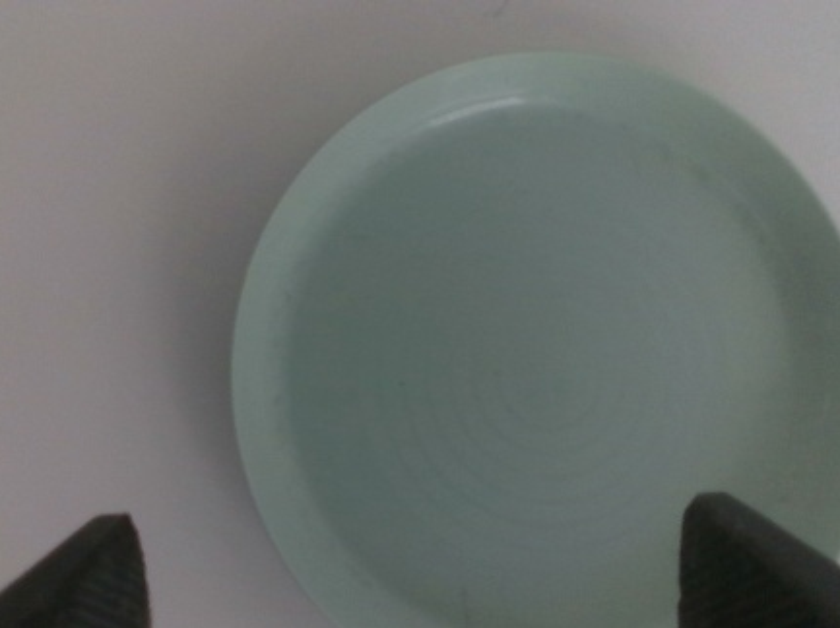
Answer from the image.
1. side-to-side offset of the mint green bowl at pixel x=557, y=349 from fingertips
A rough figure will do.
right 5 centimetres
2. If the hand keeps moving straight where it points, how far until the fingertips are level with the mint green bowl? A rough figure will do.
approx. 15 centimetres
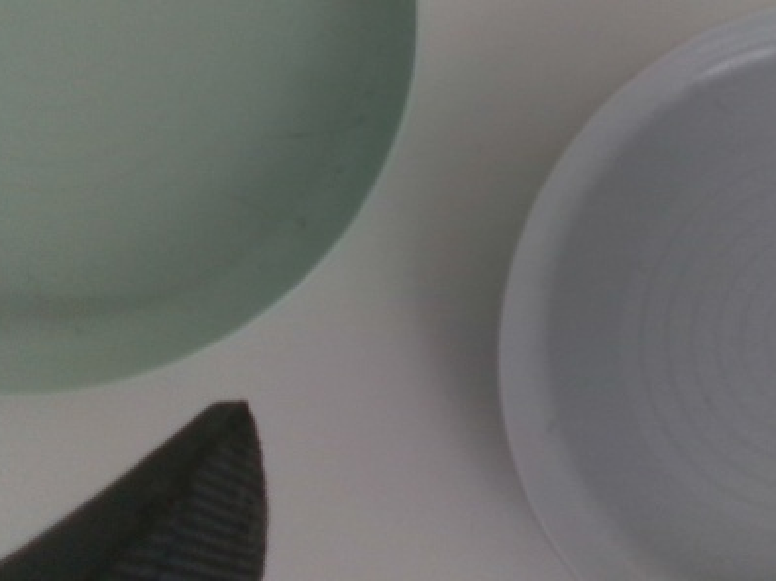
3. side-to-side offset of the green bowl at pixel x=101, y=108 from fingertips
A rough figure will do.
left 11 centimetres
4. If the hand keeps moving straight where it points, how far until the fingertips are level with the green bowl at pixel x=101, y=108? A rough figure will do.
approx. 12 centimetres
